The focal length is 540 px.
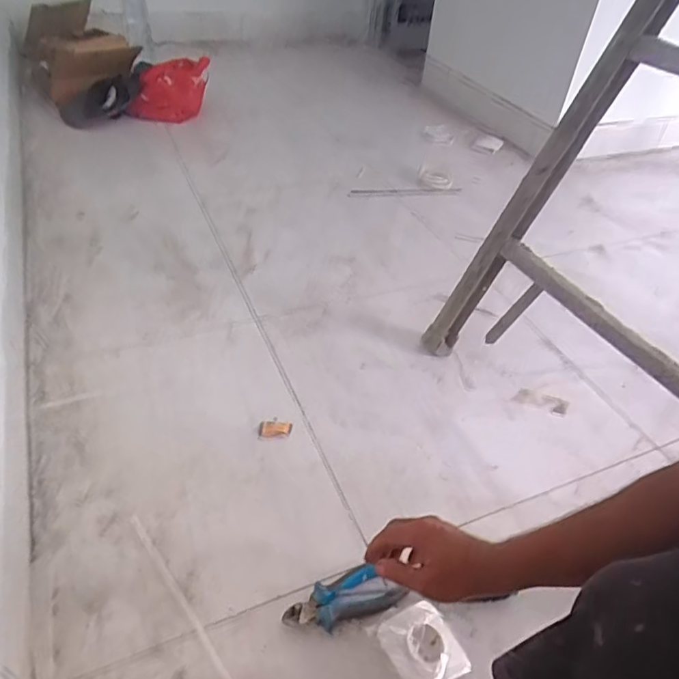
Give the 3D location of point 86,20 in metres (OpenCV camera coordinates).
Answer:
(-0.979, -1.233, 2.074)

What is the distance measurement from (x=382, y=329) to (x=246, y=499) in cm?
42.6

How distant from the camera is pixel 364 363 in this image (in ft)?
3.114

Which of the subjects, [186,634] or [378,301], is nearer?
[186,634]

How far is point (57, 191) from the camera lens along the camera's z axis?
134.4 centimetres

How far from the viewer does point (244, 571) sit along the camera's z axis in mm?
664

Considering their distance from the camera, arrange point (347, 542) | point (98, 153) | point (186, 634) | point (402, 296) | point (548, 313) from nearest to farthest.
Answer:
1. point (186, 634)
2. point (347, 542)
3. point (548, 313)
4. point (402, 296)
5. point (98, 153)

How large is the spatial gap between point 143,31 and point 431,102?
3.860ft

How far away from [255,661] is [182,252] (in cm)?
82.9

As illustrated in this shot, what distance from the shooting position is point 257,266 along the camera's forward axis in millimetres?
1190

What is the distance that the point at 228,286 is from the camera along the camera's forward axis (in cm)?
109.2

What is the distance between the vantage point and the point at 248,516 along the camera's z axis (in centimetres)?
72.4

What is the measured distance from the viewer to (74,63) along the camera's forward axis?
157.7 centimetres

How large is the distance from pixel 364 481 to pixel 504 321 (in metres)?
0.328

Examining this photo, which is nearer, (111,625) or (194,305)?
(111,625)

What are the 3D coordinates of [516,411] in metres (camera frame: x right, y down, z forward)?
(0.299, 0.122, 0.905)

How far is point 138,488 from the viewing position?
2.421ft

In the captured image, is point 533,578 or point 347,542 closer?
point 533,578

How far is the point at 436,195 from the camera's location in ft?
4.811

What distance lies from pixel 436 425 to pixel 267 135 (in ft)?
3.701

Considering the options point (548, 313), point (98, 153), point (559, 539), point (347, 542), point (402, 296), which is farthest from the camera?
point (98, 153)

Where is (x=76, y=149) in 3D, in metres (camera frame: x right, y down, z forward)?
(-0.798, -0.577, 1.625)

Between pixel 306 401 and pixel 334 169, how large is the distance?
83.1 centimetres
